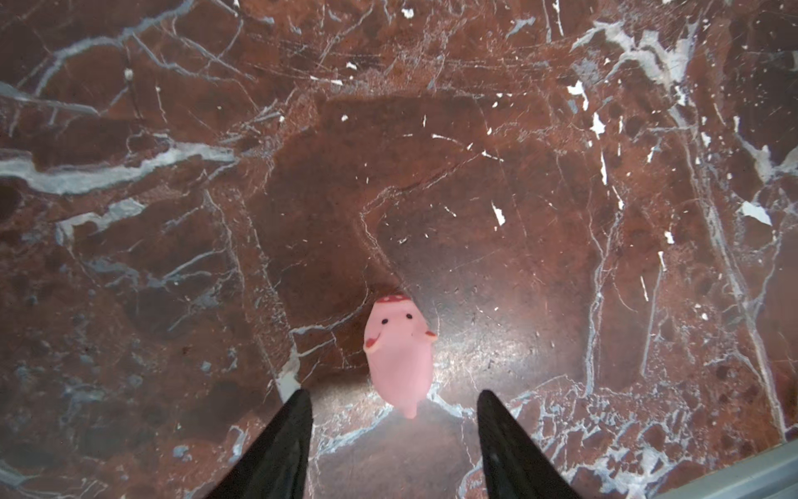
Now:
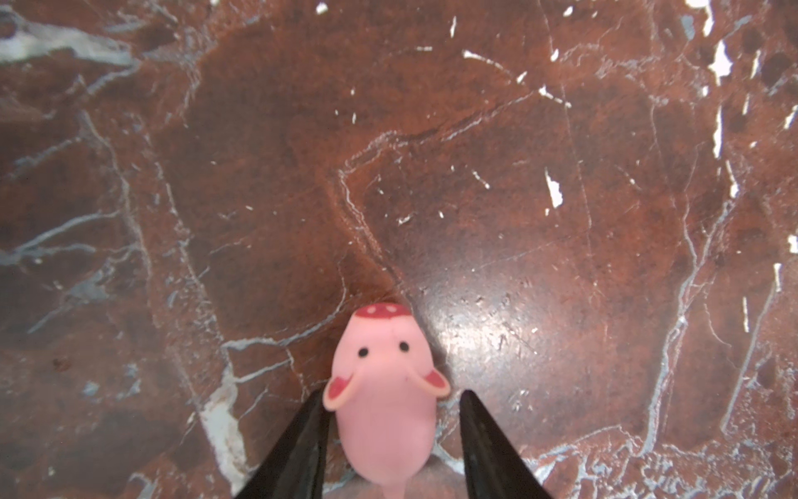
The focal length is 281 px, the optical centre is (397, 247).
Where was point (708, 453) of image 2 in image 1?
[634, 392]
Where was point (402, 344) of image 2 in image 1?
[407, 315]
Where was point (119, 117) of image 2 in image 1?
[226, 191]
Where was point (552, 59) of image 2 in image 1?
[488, 133]
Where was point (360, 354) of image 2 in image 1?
[383, 322]
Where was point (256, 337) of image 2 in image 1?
[311, 325]
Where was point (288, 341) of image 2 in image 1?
[332, 326]
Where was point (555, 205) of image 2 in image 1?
[500, 223]
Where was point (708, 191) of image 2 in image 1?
[603, 206]
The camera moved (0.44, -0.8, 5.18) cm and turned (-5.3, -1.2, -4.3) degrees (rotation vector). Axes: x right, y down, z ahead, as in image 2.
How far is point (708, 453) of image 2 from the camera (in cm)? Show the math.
Same point in image 1: (634, 392)
Lens distortion: small, but non-square pixels can throw off triangulation
Depth ≈ 12.6 cm
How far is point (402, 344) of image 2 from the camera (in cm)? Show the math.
Same point in image 1: (407, 315)
Lens distortion: small
Without the rotation = (407, 315) rotated by (5.3, 1.2, 4.3) degrees = (409, 289)
Shift in y = 289 − 344 = -55 px
Pixels from centre = 289 − 247 = 42 px
Depth = (focal length × move down − pixels from centre × move ahead) ÷ shift = (281 × (-0.8) − 42 × 5.18) ÷ (-55) = (-224.8 − 217.56) ÷ (-55) = -442.36 ÷ (-55) = 8.0 cm
